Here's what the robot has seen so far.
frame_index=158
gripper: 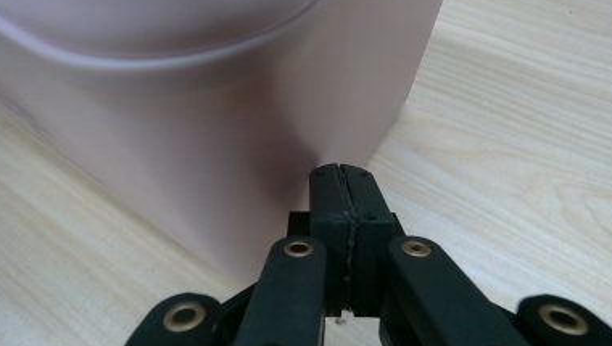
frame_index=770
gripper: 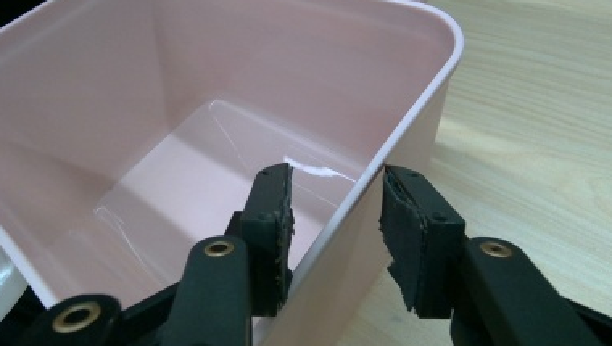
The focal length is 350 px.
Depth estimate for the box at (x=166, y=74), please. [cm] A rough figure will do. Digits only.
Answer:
27
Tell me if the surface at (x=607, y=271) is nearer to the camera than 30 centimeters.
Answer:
Yes.
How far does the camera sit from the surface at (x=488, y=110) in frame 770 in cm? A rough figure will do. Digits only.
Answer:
26
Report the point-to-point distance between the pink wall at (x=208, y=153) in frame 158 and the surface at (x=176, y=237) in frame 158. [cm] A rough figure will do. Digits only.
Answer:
9
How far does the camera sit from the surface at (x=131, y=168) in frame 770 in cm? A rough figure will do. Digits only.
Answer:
28
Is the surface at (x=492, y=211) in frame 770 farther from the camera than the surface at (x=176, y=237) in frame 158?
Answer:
Yes.
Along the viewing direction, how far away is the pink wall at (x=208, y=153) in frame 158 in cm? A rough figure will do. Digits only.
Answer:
7
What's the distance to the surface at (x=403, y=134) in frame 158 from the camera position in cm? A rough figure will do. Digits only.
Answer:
20
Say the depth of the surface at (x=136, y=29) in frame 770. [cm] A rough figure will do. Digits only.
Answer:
24
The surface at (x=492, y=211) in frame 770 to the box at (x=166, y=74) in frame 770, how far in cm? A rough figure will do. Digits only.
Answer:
25
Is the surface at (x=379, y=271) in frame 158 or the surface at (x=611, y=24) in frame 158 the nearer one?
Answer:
surface at (x=379, y=271) in frame 158
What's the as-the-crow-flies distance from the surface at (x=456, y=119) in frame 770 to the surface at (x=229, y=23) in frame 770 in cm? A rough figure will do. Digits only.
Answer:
18
